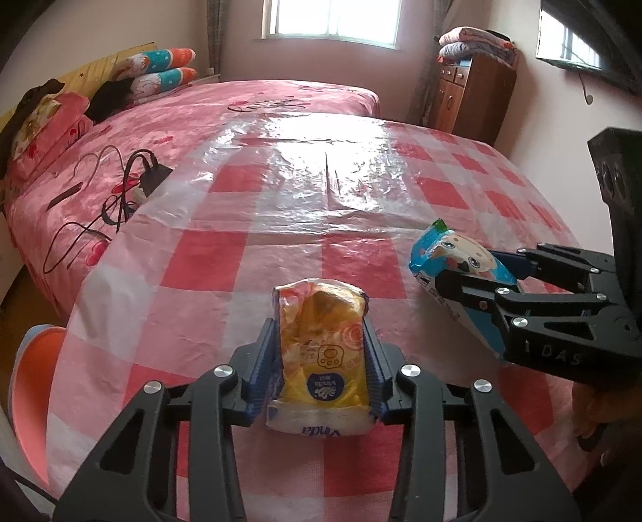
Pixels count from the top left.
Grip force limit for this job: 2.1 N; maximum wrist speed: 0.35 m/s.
Ranking the yellow tissue pack located at (321,361) and the surface at (431,252) by distance from the camera, which comes out farther? Answer: the surface at (431,252)
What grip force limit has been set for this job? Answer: 2.1 N
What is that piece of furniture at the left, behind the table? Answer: It is a bed with a pink patterned cover.
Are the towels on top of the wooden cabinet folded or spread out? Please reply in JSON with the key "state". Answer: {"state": "folded"}
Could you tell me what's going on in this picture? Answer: A black gripper closes around a yellow packet on a table with a red and white checked cover, while a second gripper holds a blue packet at the right, with a bed and a cabinet in the background.
